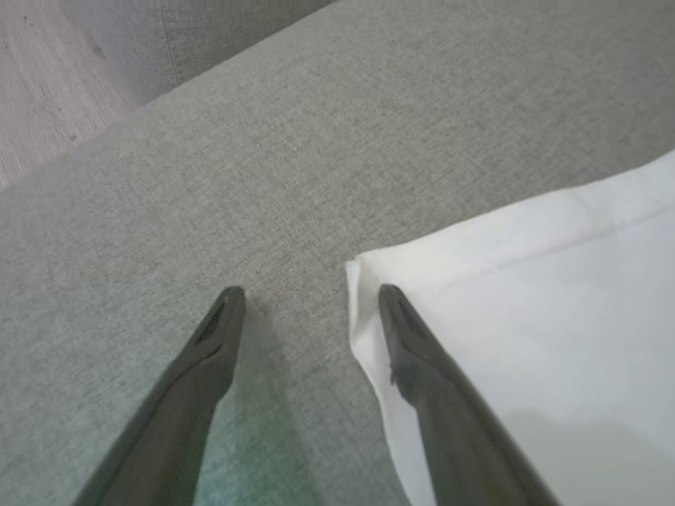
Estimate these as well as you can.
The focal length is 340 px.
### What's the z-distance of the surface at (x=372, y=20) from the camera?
16.0 centimeters

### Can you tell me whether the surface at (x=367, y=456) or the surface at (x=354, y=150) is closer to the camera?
The surface at (x=367, y=456)

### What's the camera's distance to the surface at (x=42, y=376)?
9.6 centimeters

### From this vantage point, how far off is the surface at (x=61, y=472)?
8.6 centimeters

